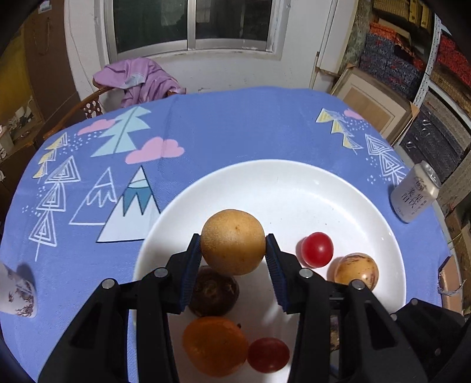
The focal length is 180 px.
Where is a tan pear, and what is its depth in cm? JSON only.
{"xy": [232, 242], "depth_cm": 10.3}
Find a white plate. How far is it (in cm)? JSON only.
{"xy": [294, 177], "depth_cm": 18.9}
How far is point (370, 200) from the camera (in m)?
0.214
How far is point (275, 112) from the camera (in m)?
0.315
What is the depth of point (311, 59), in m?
0.949
